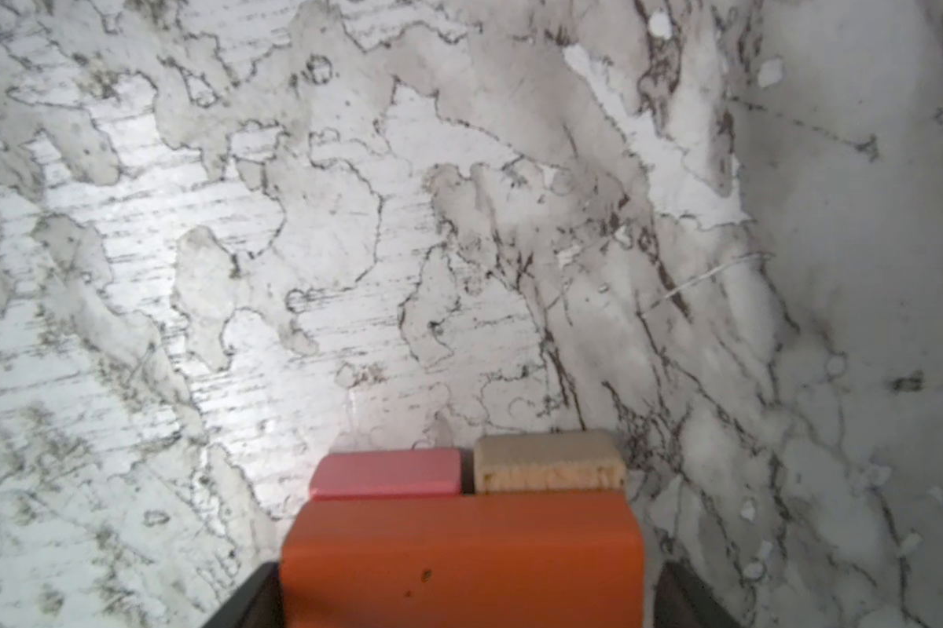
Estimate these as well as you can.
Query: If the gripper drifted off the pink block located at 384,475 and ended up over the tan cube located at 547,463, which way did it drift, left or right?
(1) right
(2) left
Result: 1
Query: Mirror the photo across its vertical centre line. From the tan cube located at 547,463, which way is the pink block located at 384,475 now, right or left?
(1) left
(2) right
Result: 2
